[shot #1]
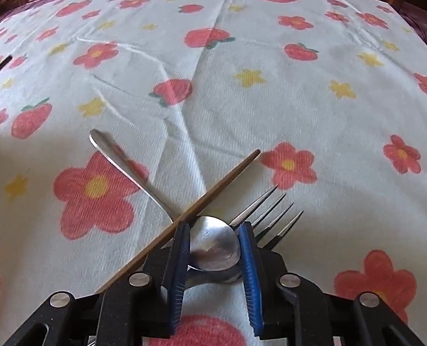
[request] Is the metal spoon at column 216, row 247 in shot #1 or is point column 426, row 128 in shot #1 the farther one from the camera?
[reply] point column 426, row 128 in shot #1
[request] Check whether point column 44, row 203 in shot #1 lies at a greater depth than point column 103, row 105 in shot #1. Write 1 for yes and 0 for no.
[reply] 0
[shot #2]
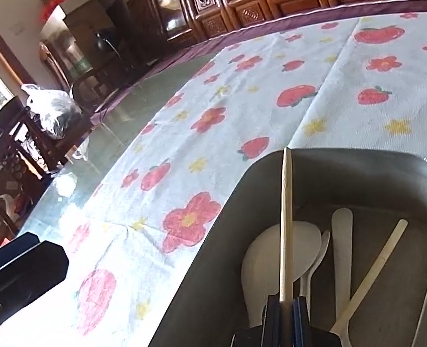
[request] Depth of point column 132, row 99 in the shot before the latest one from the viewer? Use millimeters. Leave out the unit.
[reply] 202
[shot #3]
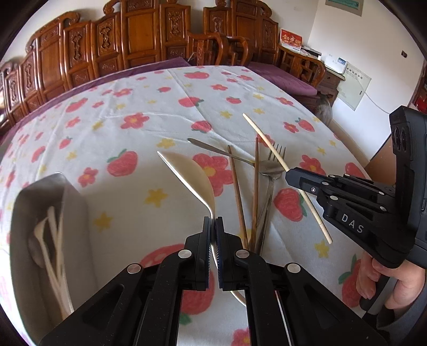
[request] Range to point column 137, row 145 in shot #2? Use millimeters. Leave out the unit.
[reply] 518
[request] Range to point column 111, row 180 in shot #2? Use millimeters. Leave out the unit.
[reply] 476
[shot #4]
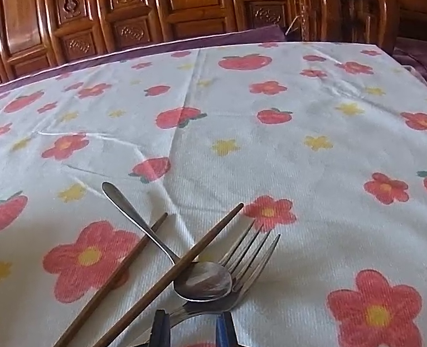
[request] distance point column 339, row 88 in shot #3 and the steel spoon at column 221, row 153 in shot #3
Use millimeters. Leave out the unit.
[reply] 1761
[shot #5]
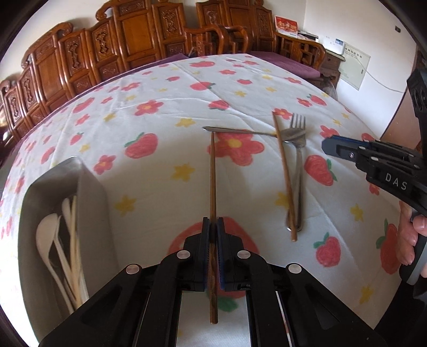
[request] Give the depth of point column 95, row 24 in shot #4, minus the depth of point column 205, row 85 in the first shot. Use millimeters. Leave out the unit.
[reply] 967
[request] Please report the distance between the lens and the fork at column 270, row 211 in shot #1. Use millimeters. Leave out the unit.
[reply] 143
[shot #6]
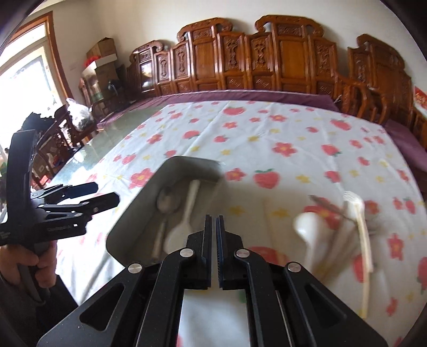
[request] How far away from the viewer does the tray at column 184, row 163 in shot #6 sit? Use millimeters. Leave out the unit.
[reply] 307
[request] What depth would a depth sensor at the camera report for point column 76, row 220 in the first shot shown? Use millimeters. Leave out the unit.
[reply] 145
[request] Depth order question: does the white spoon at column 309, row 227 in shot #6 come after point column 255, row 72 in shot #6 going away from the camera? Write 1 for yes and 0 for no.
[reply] 0
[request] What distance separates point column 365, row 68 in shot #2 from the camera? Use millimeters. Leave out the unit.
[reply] 331
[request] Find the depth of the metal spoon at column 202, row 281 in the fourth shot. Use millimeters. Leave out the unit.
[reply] 180
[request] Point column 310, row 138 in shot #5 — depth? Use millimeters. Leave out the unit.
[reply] 214
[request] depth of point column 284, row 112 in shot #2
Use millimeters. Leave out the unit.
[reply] 338
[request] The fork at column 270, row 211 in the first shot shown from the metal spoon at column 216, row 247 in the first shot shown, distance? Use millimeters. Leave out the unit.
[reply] 40
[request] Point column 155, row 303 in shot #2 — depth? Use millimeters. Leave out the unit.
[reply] 237
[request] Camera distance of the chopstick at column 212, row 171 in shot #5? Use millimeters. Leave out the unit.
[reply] 174
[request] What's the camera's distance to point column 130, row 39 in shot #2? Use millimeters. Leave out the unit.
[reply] 1770
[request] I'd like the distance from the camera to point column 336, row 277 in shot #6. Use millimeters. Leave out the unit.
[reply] 145
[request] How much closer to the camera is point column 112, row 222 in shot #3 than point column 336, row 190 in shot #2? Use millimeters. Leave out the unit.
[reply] 30
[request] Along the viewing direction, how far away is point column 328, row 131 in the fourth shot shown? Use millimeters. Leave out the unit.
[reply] 308
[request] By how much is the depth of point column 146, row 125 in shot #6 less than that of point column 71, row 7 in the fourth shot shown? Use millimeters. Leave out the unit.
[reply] 541
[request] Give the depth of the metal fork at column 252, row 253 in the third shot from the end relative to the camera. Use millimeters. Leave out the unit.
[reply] 200
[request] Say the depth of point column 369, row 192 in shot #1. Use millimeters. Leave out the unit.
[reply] 145
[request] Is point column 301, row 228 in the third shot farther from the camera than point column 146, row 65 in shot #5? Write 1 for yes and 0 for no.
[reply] 0
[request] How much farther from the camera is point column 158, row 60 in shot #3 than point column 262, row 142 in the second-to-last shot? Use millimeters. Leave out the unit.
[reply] 656
